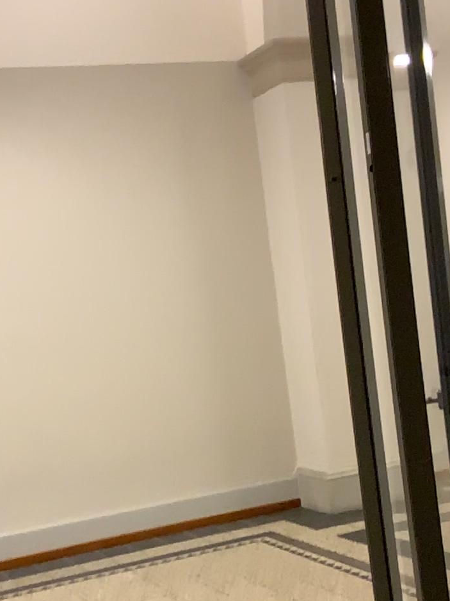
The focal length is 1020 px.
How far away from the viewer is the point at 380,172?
2440mm

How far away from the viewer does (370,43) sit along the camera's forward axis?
248 centimetres

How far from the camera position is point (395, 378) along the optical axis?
251 cm

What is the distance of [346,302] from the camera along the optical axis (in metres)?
2.52

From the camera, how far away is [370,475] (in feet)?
8.38
